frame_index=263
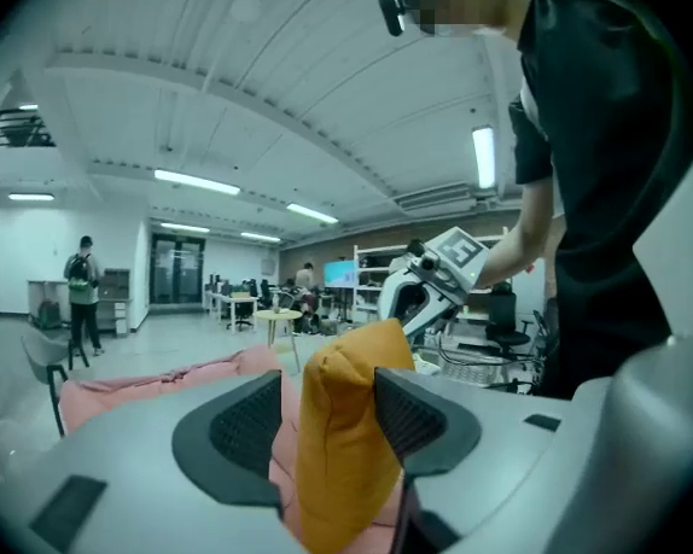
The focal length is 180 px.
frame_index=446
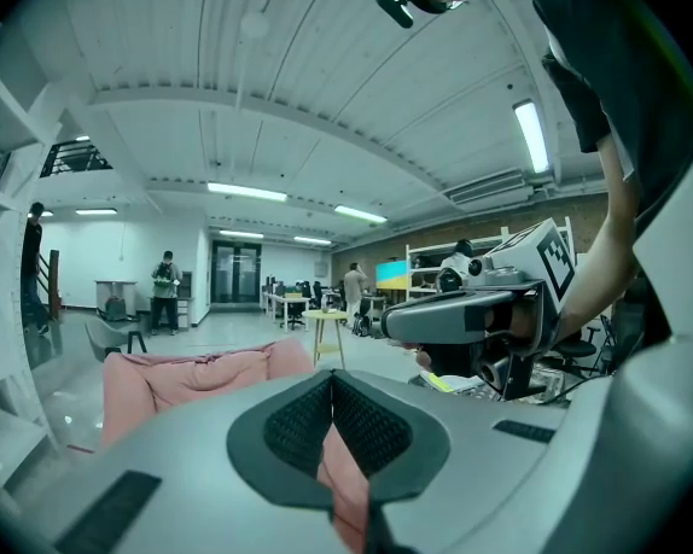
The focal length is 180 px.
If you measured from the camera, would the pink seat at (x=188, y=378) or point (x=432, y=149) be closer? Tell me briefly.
The pink seat at (x=188, y=378) is nearer.
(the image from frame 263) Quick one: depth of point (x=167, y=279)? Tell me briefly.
I'd say 411 centimetres.
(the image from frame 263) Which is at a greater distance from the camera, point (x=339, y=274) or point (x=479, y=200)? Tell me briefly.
Point (x=339, y=274).
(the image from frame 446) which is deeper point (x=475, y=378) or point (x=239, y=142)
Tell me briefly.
The more distant is point (x=239, y=142).
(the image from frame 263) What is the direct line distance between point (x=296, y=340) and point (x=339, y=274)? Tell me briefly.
Roughly 216 centimetres in a straight line.
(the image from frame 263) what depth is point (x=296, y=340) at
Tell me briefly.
Its depth is about 335 centimetres.
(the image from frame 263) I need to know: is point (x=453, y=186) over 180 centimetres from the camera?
Yes.
